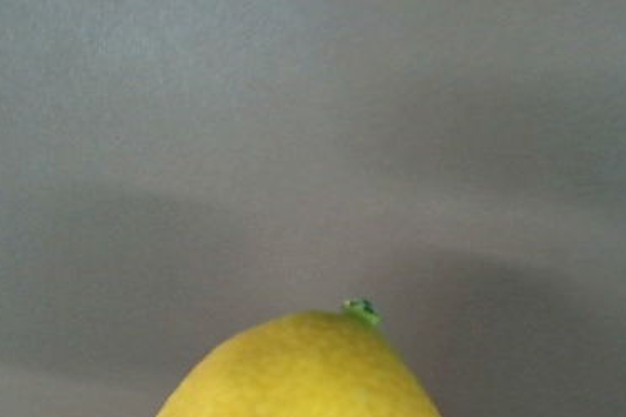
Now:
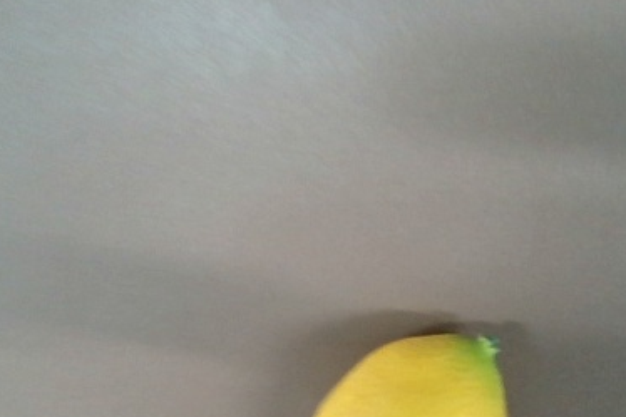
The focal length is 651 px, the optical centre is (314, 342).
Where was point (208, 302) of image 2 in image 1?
[9, 287]
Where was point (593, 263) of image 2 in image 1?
[390, 269]
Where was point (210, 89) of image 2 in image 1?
[5, 63]
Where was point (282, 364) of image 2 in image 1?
[86, 356]
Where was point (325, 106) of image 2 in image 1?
[123, 90]
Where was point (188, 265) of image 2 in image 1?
out of view
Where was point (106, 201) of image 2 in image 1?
out of view
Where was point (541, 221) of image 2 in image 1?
[339, 223]
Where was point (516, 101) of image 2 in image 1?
[312, 99]
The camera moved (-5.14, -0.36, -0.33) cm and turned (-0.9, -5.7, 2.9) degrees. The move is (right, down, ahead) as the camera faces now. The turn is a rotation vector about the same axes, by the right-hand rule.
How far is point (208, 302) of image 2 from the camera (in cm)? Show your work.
In image 1: (9, 287)
Lens distortion: small
Without the rotation = (9, 287) rotated by (0.9, 5.7, -2.9) degrees = (82, 292)
Parallax in x = 82 − 208 = -126 px
Pixels from centre = 82 − 314 = -232 px
Depth = (focal length × move right − pixels from centre × move ahead) / parallax = (651 × (-5.14) − (-232) × (-0.33)) / (-126) = (-3346.14 − 76.56) / (-126) = -3422.7 / (-126) = 27.2 cm
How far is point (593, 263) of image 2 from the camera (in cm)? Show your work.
In image 1: (390, 269)
Lens distortion: small
Without the rotation = (390, 269) rotated by (0.9, 5.7, -2.9) degrees = (453, 252)
Parallax in x = 453 − 593 = -140 px
Pixels from centre = 453 − 314 = 139 px
Depth = (focal length × move right − pixels from centre × move ahead) / parallax = (651 × (-5.14) − 139 × (-0.33)) / (-140) = (-3346.14 − (-45.87)) / (-140) = -3300.27 / (-140) = 23.6 cm
